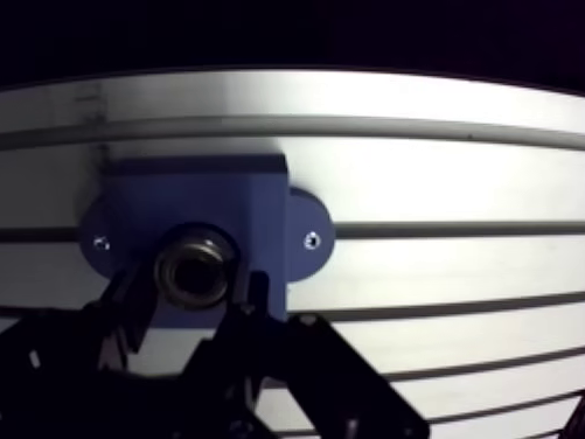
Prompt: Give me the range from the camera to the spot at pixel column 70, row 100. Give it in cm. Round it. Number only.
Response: 17

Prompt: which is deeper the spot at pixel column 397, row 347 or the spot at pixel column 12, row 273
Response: spot at pixel column 397, row 347

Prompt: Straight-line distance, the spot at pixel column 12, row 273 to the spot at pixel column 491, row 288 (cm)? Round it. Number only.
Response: 27

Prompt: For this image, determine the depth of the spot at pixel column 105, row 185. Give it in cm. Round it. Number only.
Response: 17

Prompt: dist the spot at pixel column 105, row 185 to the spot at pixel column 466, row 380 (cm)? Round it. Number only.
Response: 24

